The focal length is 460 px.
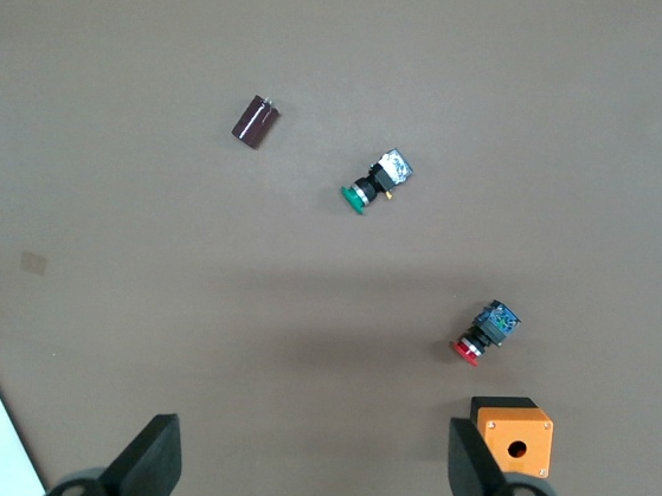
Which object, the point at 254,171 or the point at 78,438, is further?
the point at 78,438

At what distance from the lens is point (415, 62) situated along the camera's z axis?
0.518 metres

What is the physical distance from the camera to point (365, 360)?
1.844 ft

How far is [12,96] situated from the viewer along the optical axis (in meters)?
0.540

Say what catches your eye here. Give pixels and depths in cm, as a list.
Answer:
- green-capped button (377, 184): 51.3 cm
- red-capped button (484, 332): 52.5 cm
- dark cylinder (255, 122): 50.7 cm

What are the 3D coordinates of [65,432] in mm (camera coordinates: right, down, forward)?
(-338, 236, 586)

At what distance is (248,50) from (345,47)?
109 mm

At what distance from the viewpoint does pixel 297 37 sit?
52.0 cm

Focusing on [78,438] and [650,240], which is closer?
[650,240]

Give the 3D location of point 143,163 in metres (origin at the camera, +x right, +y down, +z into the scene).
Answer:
(-0.217, -0.098, 0.543)

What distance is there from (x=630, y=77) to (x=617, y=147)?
0.079 m

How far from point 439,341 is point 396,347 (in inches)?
2.14

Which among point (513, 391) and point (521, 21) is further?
point (513, 391)

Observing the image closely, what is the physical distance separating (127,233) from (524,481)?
1.808ft

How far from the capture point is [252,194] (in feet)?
1.780

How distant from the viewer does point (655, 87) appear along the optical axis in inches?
20.15

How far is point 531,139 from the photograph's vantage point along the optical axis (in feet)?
1.717

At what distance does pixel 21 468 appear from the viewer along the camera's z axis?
1.887 feet
